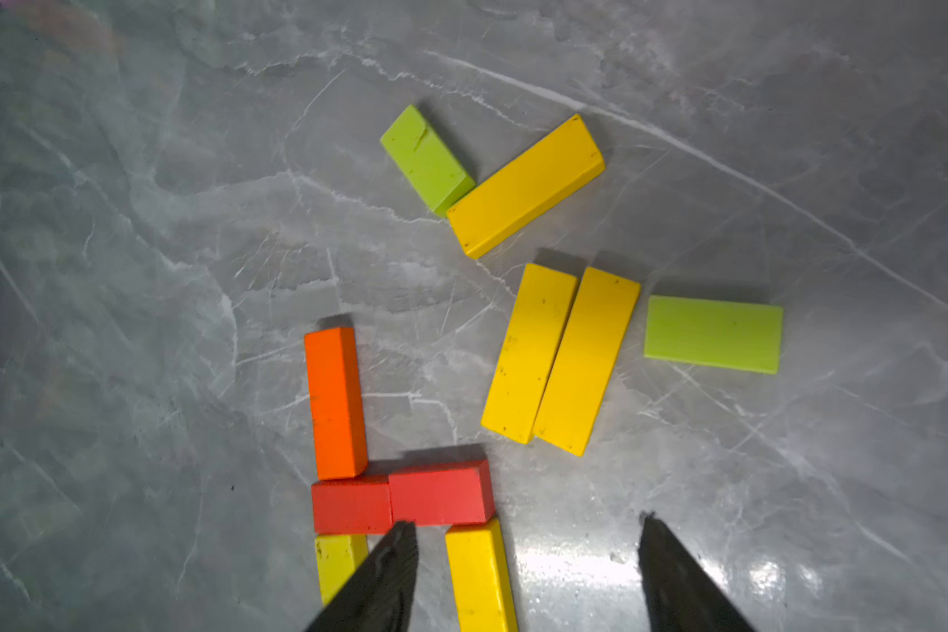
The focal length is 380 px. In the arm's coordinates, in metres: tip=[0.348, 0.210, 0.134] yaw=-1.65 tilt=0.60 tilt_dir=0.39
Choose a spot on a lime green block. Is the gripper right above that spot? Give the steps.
Lime green block: at (721, 334)
Going straight down, the gripper lands at: (577, 445)
Offset right in the picture ≈ 0.070 m
Offset up in the picture ≈ 0.054 m
Picture right, in the arm's axes = (cos(yaw), sin(yaw)) = (cos(-1.65), sin(-1.65)) = (-0.079, -0.997)
Picture up, in the arm's axes = (-sin(yaw), cos(yaw)) = (0.997, -0.079)
Move = offset right · picture right + offset up · picture up = 0.070 · (-0.079, -0.997) + 0.054 · (0.997, -0.079) = (0.048, -0.074) m
New position = tip + move = (0.348, 0.210) + (0.048, -0.074) = (0.396, 0.136) m
Distance to move = √(0.048² + (-0.074)²) = 0.088 m
Lined up (within 0.02 m)? 0.088 ≥ 0.02, so no
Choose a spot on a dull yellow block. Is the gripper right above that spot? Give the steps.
Dull yellow block: at (475, 560)
Going straight down, the gripper lands at: (577, 445)
Offset right in the picture ≈ -0.057 m
Offset up in the picture ≈ -0.065 m
Picture right, in the arm's axes = (cos(yaw), sin(yaw)) = (cos(-1.65), sin(-1.65)) = (-0.079, -0.997)
Picture up, in the arm's axes = (-sin(yaw), cos(yaw)) = (0.997, -0.079)
Move = offset right · picture right + offset up · picture up = -0.057 · (-0.079, -0.997) + (-0.065) · (0.997, -0.079) = (-0.060, 0.062) m
New position = tip + move = (0.348, 0.210) + (-0.060, 0.062) = (0.288, 0.272) m
Distance to move = √((-0.060)² + 0.062²) = 0.086 m
Lined up (within 0.02 m)? 0.086 ≥ 0.02, so no
